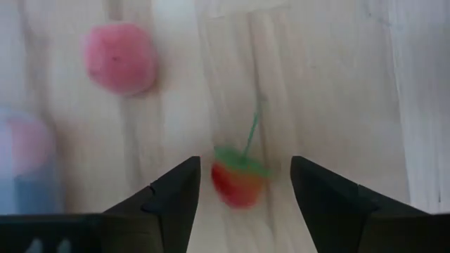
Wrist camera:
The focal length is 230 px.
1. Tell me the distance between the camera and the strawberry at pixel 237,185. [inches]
4 inches
